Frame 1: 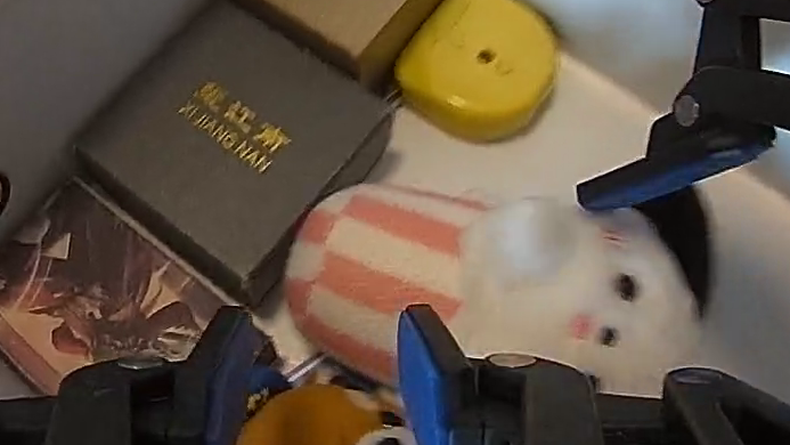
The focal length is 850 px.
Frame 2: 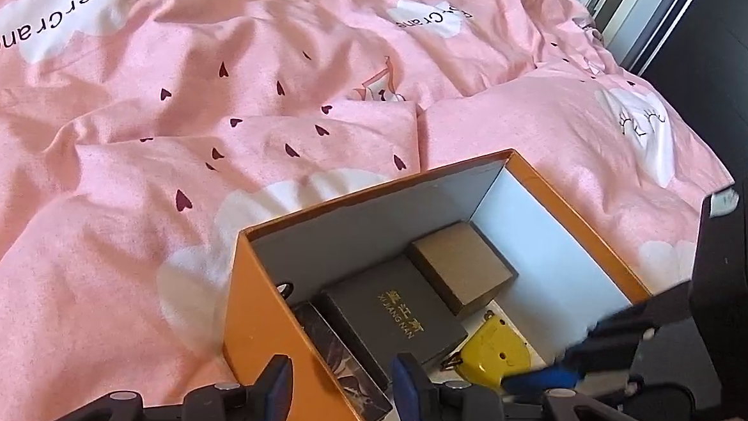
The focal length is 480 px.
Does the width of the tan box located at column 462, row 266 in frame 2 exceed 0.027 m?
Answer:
Yes.
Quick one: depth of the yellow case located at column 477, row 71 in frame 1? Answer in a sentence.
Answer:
I'd say 0.289 m.
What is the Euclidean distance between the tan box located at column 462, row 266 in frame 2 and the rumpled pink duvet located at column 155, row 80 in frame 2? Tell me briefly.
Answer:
Best guess: 0.298 m.
